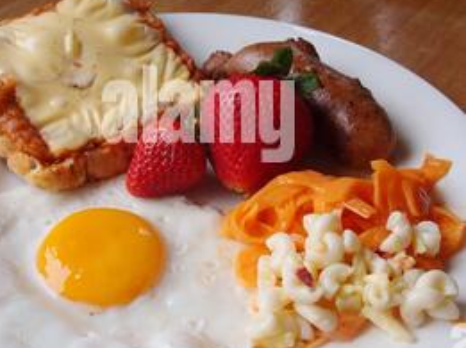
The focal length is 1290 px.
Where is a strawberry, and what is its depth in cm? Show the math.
Pixel: (243, 122)
Edges: (249, 193), (250, 75)
Span in the image = √((250 − 249)² + (193 − 75)²) = 118 px
Actual span ≈ 4.7 cm
Depth = focal length × actual span ÷ span in the image = 1290 × 4.7 ÷ 118 = 51.4 cm
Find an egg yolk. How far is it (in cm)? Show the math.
Pixel: (102, 257)
Edges: (38, 259), (163, 254)
Span in the image = √((163 − 38)² + (259 − 254)²) = 125 px
Actual span ≈ 4.6 cm
Depth = focal length × actual span ÷ span in the image = 1290 × 4.6 ÷ 125 = 47.5 cm
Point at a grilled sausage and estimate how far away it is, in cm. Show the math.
Pixel: (327, 100)
Edges: (218, 52), (393, 147)
Span in the image = √((393 − 218)² + (147 − 52)²) = 199 px
Actual span ≈ 8.2 cm
Depth = focal length × actual span ÷ span in the image = 1290 × 8.2 ÷ 199 = 53.2 cm
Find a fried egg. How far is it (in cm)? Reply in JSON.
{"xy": [93, 302], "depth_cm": 46.1}
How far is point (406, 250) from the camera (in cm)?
46.5
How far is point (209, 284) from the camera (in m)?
0.469
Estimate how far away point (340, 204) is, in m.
0.481
